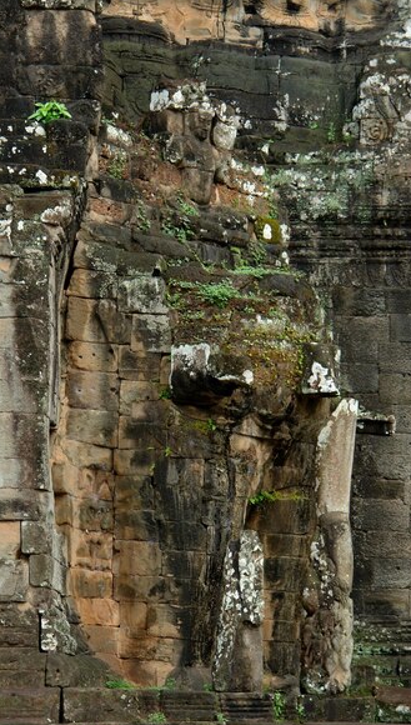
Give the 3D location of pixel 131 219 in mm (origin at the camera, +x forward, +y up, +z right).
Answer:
(40908, 1447, -746)

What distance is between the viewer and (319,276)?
4369 cm

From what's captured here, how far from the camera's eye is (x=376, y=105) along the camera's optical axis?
44.1 m

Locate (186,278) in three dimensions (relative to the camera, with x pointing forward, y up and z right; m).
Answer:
(40.78, 0.85, -0.19)

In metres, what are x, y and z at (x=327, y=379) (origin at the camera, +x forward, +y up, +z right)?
(40.72, -0.17, 1.23)

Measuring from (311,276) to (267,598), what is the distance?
13.9ft

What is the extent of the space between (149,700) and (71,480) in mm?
2330

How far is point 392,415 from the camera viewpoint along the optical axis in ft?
142

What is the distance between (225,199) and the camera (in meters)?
42.0

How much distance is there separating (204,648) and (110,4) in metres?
7.61

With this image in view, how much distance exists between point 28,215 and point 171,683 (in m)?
4.80

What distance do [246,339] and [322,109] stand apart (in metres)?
4.90

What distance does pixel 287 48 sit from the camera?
1742 inches

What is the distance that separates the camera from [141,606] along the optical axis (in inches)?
1573

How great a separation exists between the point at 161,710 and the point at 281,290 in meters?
4.74

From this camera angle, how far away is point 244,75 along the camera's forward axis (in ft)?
144

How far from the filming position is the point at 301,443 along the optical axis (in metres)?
41.5

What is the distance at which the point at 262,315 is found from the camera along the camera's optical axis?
4066 centimetres
